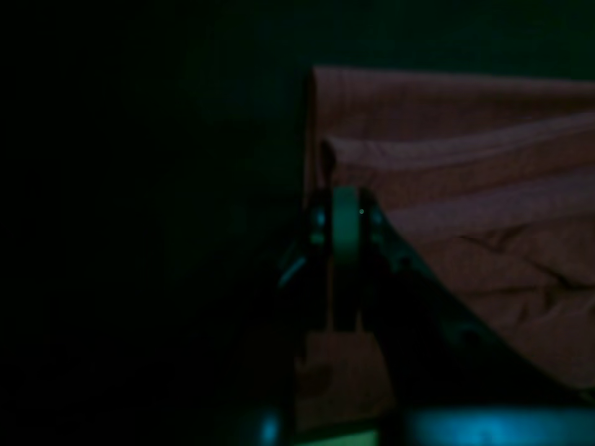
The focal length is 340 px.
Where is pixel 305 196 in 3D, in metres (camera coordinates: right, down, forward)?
(0.005, -0.016, 0.198)

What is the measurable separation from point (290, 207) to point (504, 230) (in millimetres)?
141

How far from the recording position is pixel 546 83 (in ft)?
0.672

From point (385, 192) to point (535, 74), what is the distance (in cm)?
13.2

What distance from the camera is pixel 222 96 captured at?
0.193 metres

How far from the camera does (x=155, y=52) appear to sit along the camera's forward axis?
0.189 meters

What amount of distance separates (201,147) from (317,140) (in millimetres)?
65

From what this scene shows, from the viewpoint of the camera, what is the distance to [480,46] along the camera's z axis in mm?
200

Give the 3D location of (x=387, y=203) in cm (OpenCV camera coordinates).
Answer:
(5.5, -1.2, 20.0)

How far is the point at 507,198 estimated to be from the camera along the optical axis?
0.208 m

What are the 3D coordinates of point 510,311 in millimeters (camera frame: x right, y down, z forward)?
(146, 61, 214)

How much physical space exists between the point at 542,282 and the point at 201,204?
23.2 centimetres

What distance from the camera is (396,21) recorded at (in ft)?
0.640

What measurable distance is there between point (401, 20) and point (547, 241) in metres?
0.174

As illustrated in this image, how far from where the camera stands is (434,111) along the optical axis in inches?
7.85

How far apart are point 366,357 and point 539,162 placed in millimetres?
172

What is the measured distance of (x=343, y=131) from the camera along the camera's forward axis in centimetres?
19.6

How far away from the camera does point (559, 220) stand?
8.30 inches
